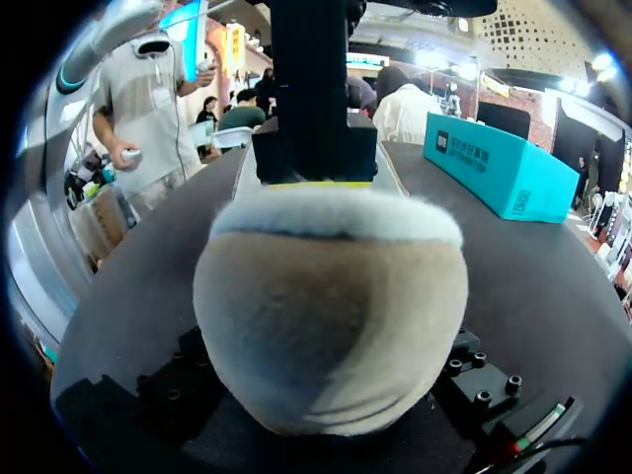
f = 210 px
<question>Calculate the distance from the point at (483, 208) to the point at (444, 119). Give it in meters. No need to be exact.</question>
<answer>They're about 0.26 meters apart.</answer>
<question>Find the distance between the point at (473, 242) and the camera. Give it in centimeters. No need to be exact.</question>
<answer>Depth: 21 centimeters.</answer>
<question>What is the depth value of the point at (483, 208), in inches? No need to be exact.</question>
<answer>The depth is 11 inches.</answer>
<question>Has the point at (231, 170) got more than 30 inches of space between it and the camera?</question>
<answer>nope</answer>
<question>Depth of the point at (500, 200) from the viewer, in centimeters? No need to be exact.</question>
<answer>I'd estimate 26 centimeters.</answer>
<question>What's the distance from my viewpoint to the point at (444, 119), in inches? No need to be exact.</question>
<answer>Depth: 15 inches.</answer>
